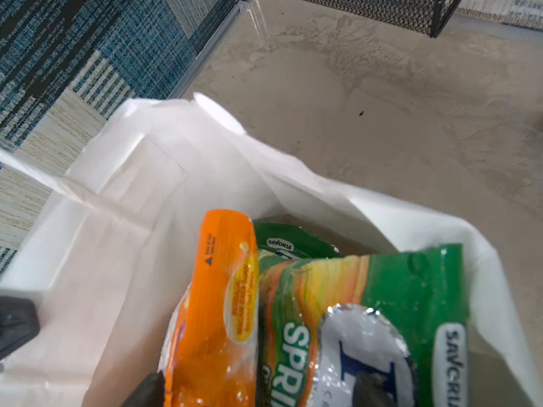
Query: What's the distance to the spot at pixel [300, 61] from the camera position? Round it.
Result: About 0.47 meters from the camera.
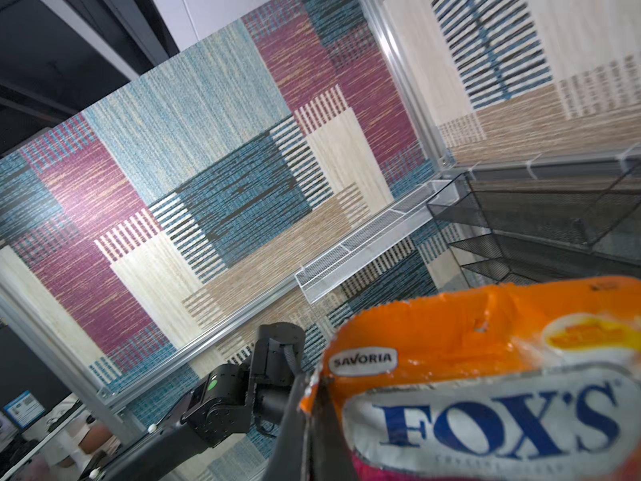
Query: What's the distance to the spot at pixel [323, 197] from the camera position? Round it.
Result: About 0.71 meters from the camera.
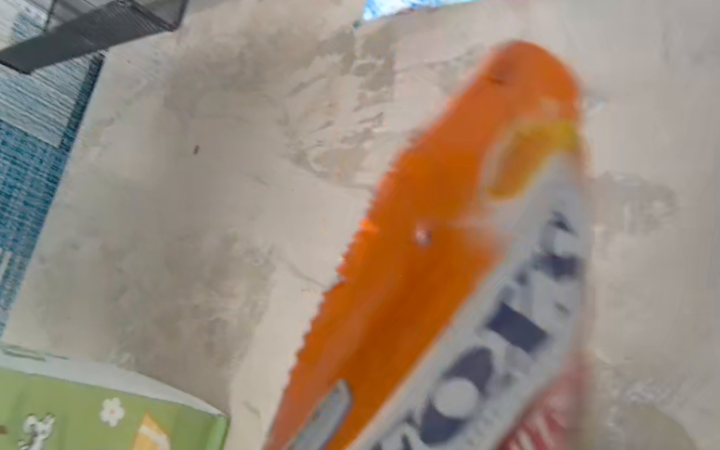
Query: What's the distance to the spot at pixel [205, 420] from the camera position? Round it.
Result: About 0.36 meters from the camera.
